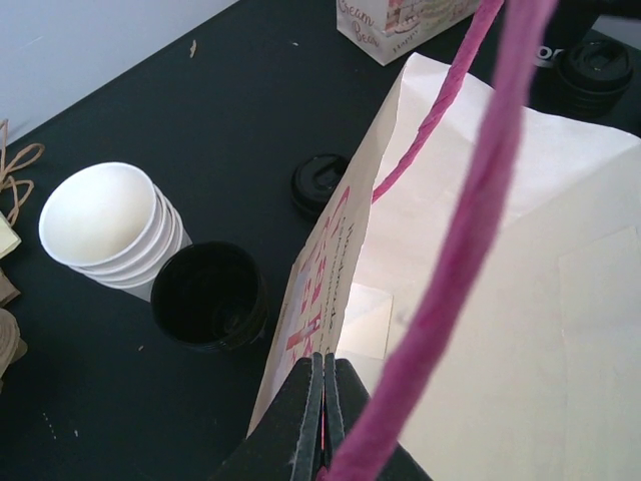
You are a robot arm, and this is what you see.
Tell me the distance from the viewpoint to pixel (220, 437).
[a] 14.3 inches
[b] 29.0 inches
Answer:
[a]
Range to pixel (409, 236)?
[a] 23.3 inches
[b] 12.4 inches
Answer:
[b]
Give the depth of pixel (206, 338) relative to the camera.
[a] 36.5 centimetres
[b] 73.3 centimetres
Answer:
[a]
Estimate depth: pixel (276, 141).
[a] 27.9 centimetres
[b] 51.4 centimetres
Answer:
[b]
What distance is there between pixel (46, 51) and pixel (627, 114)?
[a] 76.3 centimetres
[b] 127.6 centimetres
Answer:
[a]
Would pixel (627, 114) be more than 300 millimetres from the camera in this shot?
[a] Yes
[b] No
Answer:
[a]
